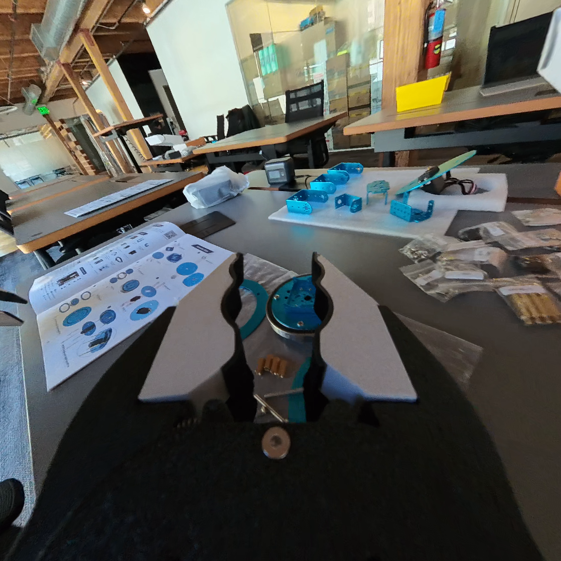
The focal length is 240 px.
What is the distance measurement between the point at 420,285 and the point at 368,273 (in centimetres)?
5.8

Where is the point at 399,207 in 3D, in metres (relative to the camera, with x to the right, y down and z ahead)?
(0.181, -0.112, 0.359)

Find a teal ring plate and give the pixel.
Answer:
[253,296]

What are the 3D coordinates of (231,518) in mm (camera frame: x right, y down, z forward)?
(-8, 40, 40)

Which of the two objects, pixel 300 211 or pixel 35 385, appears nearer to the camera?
pixel 35 385

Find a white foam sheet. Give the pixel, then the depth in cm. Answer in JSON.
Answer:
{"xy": [358, 221], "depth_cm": 39.1}

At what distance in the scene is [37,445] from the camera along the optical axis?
0.686 ft

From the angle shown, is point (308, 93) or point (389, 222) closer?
point (389, 222)

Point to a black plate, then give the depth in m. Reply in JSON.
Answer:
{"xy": [209, 224], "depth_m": 0.545}

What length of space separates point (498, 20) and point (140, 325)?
4392 mm

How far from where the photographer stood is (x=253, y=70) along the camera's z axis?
4.382 meters

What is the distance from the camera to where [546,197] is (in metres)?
0.333

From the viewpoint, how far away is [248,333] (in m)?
0.257

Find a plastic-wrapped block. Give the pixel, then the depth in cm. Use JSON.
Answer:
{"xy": [214, 188], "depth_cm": 64.0}

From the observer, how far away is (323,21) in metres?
3.412

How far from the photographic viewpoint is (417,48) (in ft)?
5.918

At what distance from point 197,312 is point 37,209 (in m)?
1.969

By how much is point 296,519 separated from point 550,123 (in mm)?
1331

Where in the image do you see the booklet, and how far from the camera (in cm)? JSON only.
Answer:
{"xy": [121, 291], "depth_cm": 39.2}

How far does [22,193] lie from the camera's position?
2.651 metres

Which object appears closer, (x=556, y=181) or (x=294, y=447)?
(x=294, y=447)

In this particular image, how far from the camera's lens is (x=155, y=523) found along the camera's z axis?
40 mm
